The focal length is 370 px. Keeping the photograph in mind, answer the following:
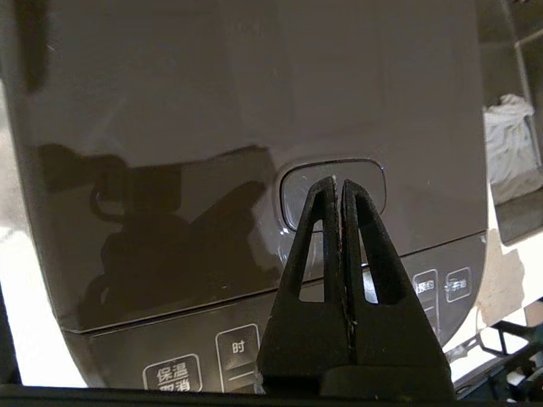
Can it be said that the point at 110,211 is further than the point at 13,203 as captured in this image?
No

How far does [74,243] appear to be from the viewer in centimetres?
14.5

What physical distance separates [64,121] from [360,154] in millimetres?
130

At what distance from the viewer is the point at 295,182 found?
175 millimetres

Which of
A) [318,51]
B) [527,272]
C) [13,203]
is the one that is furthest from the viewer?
[527,272]

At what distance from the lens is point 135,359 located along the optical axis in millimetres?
154

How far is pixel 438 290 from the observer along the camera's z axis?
21.0cm

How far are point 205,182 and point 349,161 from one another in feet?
0.24

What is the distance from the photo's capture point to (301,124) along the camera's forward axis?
17.5 centimetres

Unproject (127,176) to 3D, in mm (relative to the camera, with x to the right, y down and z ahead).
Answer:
(-57, -11, 150)

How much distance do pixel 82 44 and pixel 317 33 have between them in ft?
0.33

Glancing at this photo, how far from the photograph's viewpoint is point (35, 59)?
13.9cm

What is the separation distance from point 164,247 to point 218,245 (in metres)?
0.02

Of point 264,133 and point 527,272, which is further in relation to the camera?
point 527,272

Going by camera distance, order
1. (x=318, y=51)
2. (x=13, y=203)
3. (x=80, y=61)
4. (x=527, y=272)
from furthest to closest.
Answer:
(x=527, y=272) → (x=13, y=203) → (x=318, y=51) → (x=80, y=61)

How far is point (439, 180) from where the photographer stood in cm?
20.7

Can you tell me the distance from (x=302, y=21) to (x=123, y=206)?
11.5cm

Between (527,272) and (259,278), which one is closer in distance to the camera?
(259,278)

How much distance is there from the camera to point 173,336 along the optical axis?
15.8 cm

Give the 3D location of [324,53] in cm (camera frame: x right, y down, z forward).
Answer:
(2.6, -7.2, 17.7)

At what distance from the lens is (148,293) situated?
0.507 ft

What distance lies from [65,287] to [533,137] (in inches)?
38.49

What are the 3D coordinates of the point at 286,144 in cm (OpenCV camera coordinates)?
(0.7, -2.7, 17.2)
